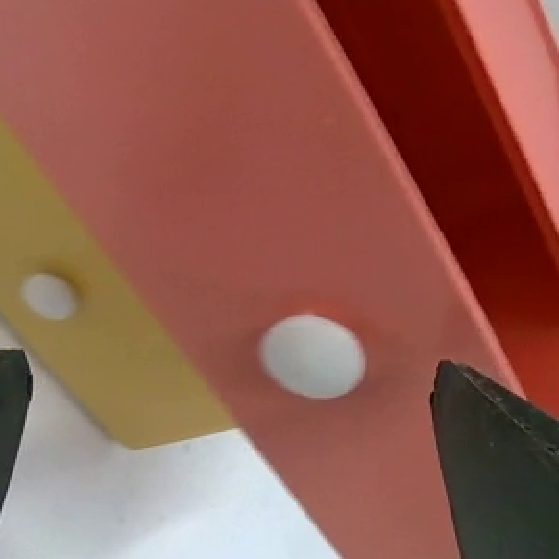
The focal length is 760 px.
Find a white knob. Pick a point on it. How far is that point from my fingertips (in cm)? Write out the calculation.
Where the fingertips would meet: pixel (224, 378), depth ≈ 14.9 cm
White knob: pixel (314, 354), depth ≈ 19.3 cm
Ahead = object depth - fingertip depth = 19.3 - 14.9 = 4.4 cm
Right of the fingertips ≈ 2.1 cm
Down from the fingertips ≈ -0.1 cm
Total distance = sqrt(ahead^2 + right^2 + down^2) = sqrt(4.4^2 + 2.1^2 + (-0.1)^2) = 4.9 cm
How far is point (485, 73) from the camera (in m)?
0.207
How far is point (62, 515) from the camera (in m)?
0.317
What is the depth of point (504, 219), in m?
0.329
